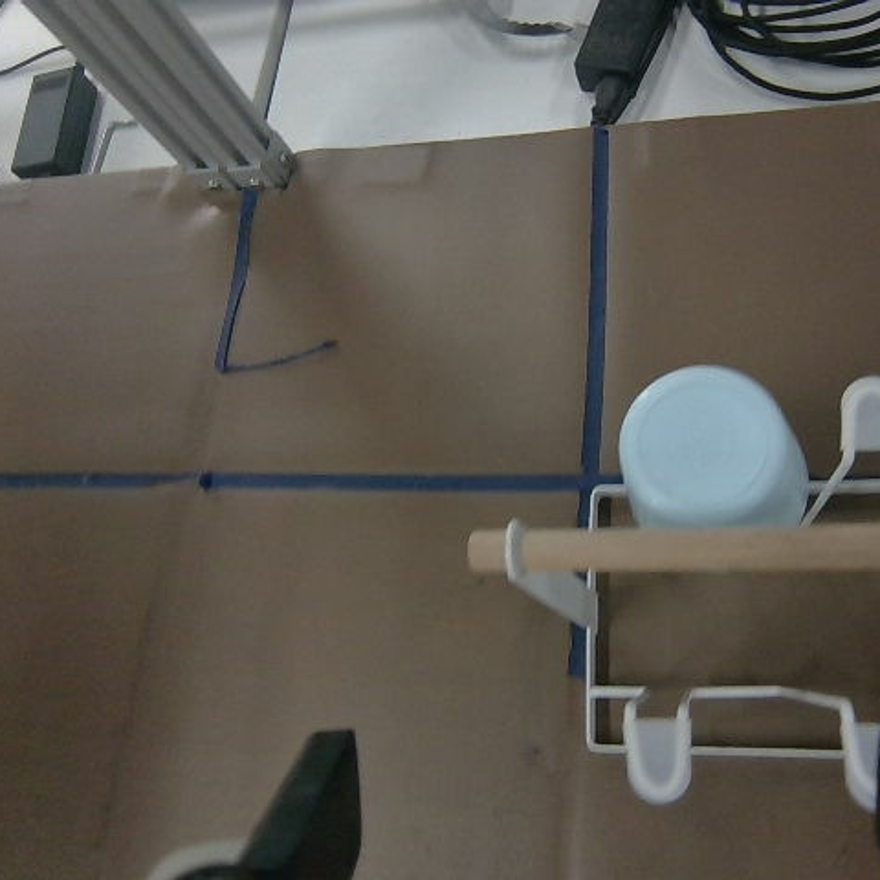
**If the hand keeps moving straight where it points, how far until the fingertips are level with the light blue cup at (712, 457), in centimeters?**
14.0 centimeters

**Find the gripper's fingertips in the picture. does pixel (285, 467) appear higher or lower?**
higher

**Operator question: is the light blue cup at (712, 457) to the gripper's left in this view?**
nope

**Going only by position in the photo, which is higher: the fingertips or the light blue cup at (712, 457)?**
the light blue cup at (712, 457)

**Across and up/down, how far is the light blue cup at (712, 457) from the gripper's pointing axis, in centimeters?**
right 4.4 centimeters; up 3.6 centimeters

